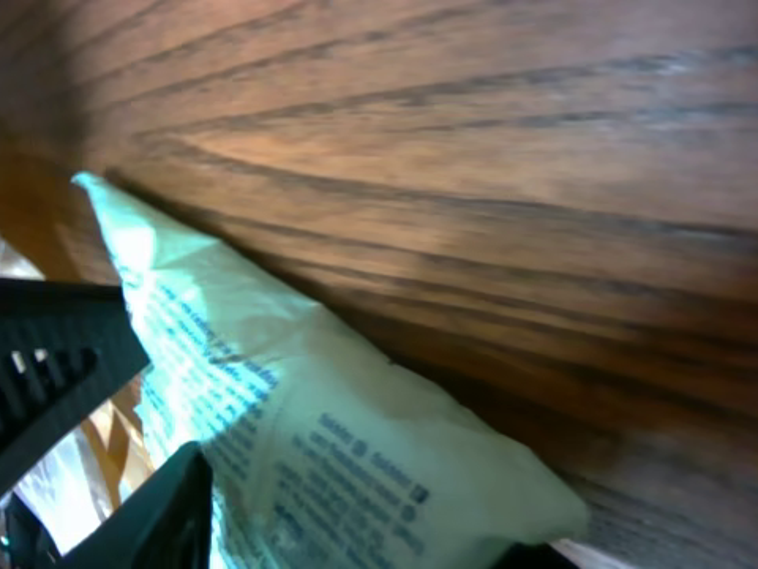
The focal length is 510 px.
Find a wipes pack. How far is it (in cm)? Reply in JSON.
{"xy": [370, 481], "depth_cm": 7.2}
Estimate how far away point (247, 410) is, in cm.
8.6
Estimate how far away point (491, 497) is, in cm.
6.7
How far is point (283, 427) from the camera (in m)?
0.082
